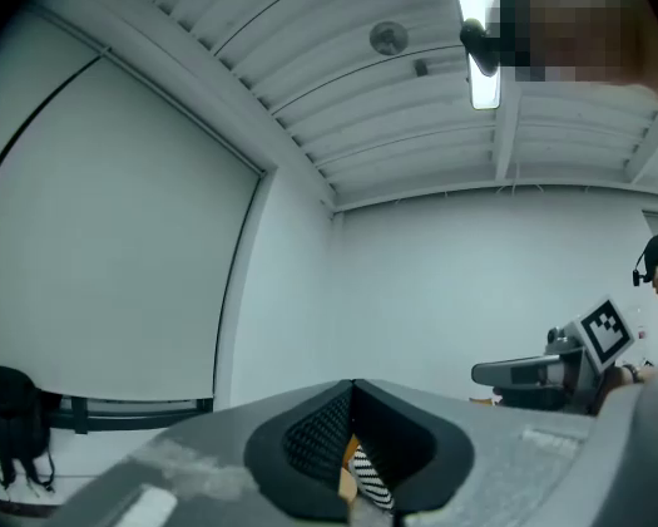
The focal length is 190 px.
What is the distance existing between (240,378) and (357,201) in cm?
206.9

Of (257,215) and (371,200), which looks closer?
(257,215)

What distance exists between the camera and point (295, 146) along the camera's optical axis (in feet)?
5.76

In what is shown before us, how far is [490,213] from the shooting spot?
5.046 feet

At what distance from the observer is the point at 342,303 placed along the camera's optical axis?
201.0 cm

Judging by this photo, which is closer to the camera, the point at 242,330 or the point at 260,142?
the point at 242,330

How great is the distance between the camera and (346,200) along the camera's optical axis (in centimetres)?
226.7

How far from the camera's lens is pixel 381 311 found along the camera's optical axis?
5.799ft

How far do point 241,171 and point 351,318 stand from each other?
1759mm

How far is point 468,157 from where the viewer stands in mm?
1479

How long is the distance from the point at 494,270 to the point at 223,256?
90.75 inches

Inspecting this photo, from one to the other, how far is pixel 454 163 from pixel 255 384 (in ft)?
8.75

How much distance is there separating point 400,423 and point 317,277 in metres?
1.99

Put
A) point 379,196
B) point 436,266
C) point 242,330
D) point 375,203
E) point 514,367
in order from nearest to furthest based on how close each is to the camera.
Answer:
1. point 514,367
2. point 242,330
3. point 436,266
4. point 379,196
5. point 375,203

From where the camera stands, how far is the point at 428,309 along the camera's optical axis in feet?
5.11

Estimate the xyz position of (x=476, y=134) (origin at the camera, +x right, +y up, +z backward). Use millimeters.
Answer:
(1287, 1197, -1250)

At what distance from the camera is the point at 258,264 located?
140.6cm

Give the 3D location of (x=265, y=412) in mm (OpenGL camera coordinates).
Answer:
(-29, -64, -67)

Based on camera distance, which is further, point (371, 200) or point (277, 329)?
point (371, 200)

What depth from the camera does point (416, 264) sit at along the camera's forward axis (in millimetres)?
1763

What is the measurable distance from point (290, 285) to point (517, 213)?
7.781 feet

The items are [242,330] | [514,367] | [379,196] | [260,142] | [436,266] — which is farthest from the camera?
[379,196]

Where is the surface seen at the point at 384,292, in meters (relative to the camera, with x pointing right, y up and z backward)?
(0.552, -0.293, -1.825)
